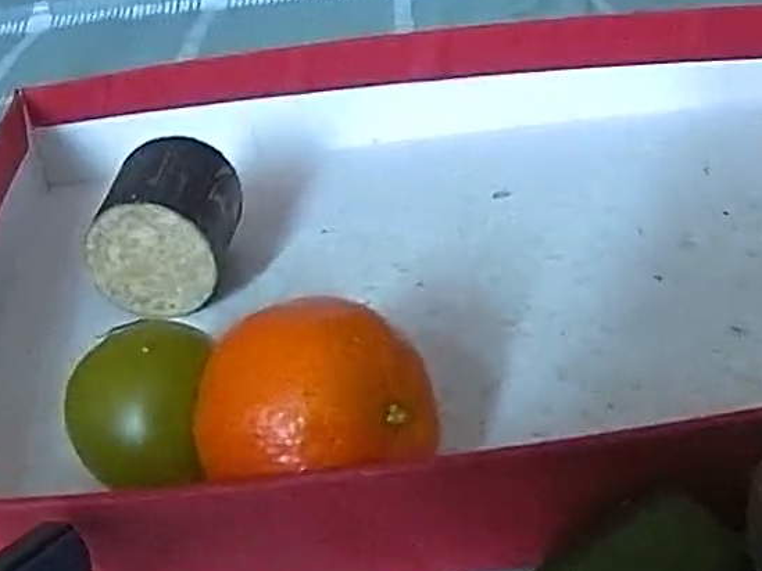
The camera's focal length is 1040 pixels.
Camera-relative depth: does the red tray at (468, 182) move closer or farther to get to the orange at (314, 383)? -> closer
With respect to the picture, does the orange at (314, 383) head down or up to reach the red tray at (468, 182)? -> up
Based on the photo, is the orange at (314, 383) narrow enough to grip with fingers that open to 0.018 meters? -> no
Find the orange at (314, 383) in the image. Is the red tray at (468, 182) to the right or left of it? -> right
